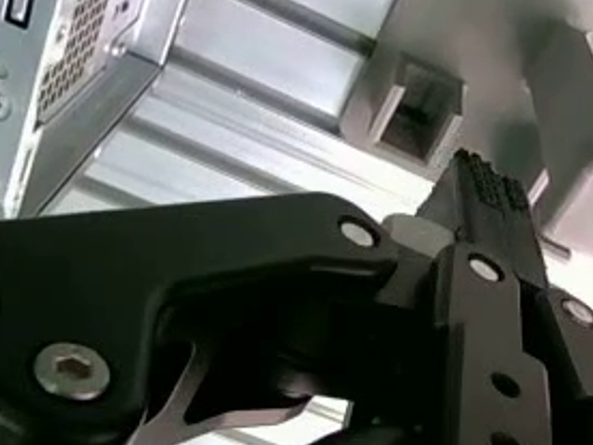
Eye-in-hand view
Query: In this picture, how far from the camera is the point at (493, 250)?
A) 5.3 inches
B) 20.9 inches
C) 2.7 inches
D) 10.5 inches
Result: A
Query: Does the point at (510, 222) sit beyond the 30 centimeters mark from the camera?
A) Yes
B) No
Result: B
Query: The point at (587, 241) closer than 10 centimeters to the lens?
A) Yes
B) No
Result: B
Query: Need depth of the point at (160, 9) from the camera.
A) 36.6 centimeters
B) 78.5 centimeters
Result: A
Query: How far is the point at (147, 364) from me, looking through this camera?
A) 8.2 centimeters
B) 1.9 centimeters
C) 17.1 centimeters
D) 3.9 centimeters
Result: A
